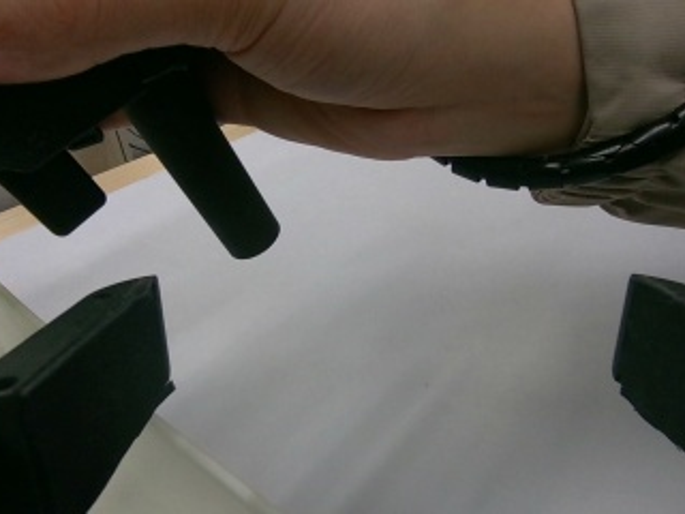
Tell me the distance from the viewpoint to the surface at (683, 277).
A) 13.1 inches
B) 2.7 inches
C) 7.8 inches
D) 4.6 inches
A
Give me the depth of the surface at (482, 170).
A) 1.6 inches
B) 5.9 inches
C) 3.0 inches
B
Is the surface at (525, 135) at a shallower depth than the surface at (386, 39)?
A) Yes
B) No
B
From where this photo was taken, how far away is the surface at (623, 410)?
A) 9.6 inches
B) 20.0 inches
A
